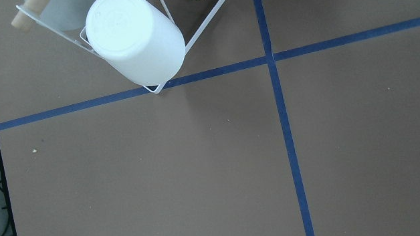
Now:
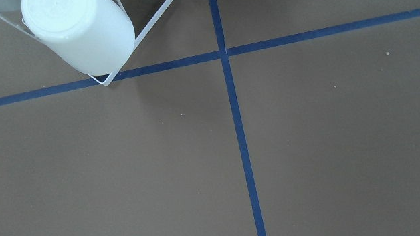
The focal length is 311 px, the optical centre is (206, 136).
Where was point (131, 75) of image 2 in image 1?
[180, 83]
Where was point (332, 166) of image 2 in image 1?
[385, 171]
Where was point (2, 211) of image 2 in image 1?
[65, 211]
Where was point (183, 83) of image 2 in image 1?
[230, 90]
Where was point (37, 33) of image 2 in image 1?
[99, 52]
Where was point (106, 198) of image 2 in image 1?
[158, 200]
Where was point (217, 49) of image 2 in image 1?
[264, 55]
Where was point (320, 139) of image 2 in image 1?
[373, 143]
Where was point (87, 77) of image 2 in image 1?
[140, 86]
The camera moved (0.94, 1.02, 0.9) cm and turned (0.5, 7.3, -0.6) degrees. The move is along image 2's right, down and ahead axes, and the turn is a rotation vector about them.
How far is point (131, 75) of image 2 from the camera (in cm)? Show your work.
Same point in image 1: (180, 83)
Lens distortion: small
With the camera's turn undone = (180, 83) rotated by (-0.5, -7.3, 0.6) degrees = (140, 84)
Shift in x = 140 − 131 = 9 px, too small to triangulate
Depth ≈ 39.4 cm
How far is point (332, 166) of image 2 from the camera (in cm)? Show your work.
Same point in image 1: (385, 171)
Lens distortion: small
With the camera's turn undone = (385, 171) rotated by (-0.5, -7.3, 0.6) degrees = (335, 173)
Shift in y = 173 − 166 = 7 px, too small to triangulate
Depth ≈ 38.4 cm
